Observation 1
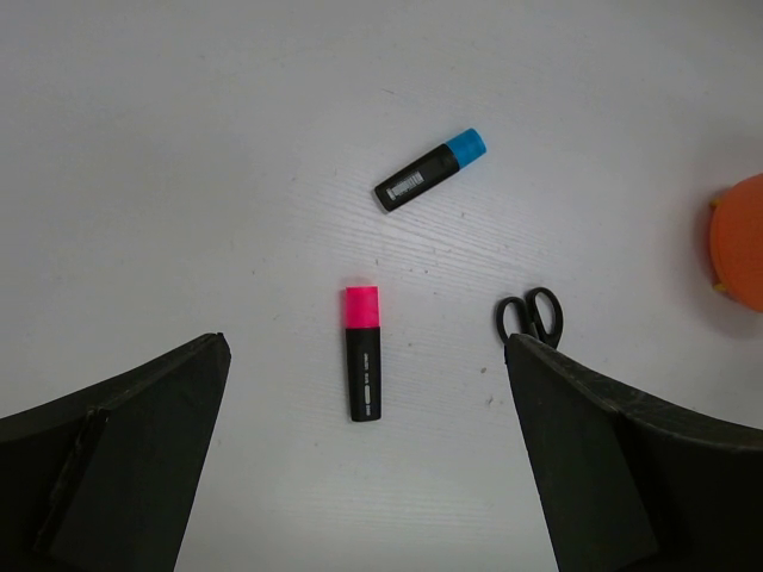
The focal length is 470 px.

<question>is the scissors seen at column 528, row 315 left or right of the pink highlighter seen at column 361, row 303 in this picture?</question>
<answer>right</answer>
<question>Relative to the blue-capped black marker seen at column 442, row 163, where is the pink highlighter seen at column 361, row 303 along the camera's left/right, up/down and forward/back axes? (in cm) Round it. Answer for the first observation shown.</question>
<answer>left: 6; down: 11; back: 3</answer>
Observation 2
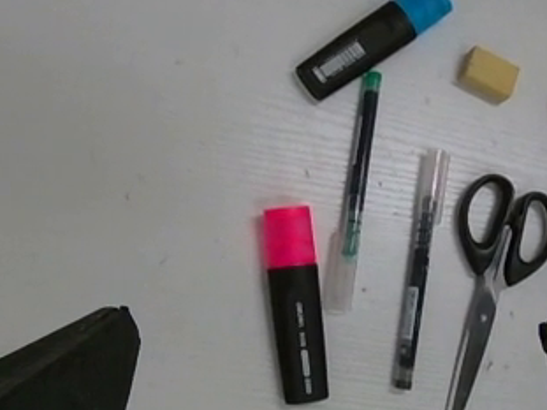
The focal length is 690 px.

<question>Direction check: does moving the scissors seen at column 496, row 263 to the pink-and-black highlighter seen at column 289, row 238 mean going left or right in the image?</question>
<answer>left</answer>
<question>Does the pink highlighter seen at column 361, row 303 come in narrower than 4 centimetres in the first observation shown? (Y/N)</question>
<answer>Y</answer>
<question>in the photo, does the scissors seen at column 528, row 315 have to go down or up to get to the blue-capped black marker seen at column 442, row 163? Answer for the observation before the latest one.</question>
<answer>up</answer>
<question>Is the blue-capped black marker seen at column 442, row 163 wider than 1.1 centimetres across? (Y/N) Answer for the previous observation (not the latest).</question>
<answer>Y</answer>
